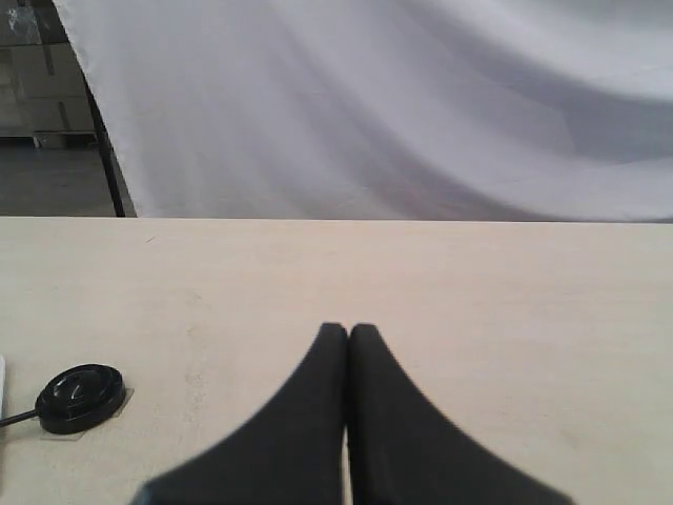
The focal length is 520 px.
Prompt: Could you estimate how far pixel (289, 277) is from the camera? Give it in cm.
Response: 60.9

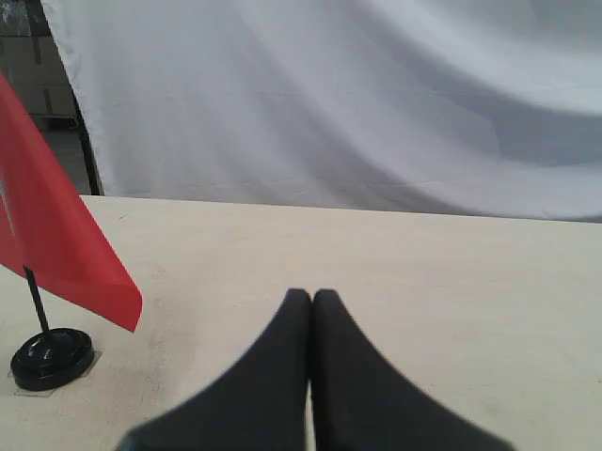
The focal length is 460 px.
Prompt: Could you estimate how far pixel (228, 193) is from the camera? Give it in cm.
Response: 94.1

